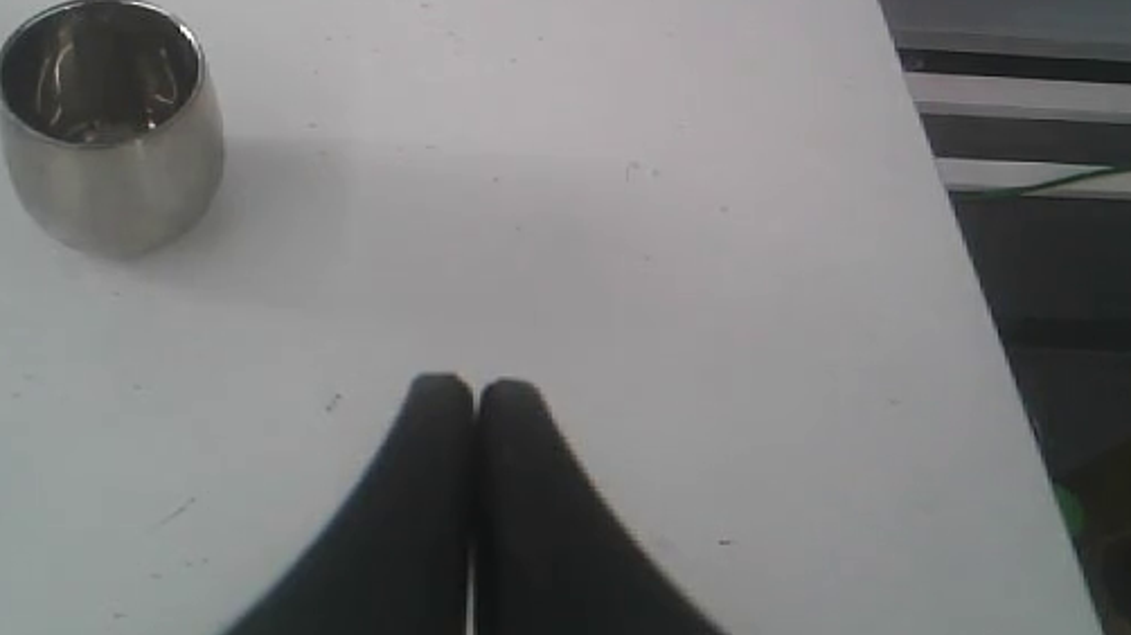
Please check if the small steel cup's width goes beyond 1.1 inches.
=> Yes
